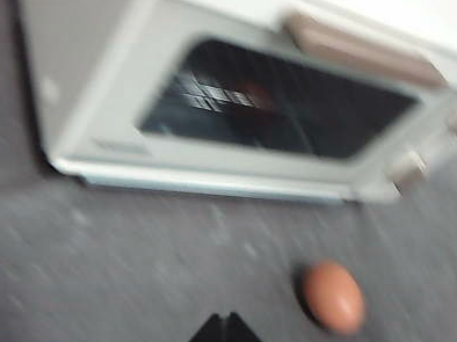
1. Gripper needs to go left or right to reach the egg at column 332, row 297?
Hmm, right.
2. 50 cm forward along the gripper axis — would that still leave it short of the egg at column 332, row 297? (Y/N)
N.
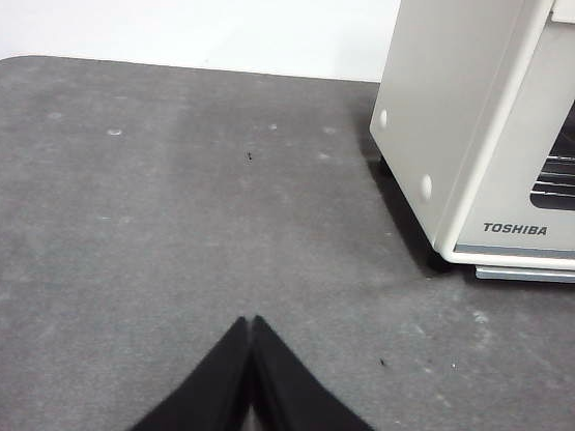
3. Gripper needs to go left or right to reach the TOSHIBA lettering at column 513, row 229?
Hmm, right.
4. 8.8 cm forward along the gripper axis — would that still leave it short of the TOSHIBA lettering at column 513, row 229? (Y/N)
Y.
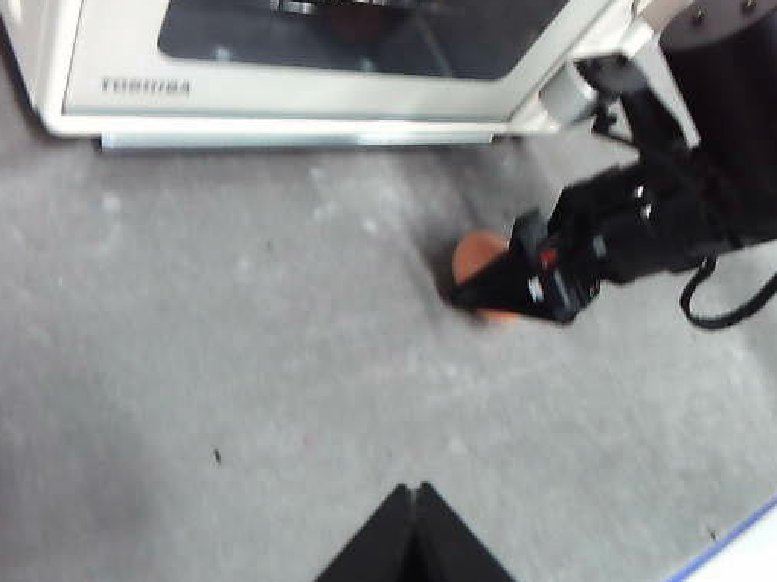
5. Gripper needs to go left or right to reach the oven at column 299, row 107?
Hmm, left.
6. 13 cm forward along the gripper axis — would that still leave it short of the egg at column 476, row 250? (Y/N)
Y.
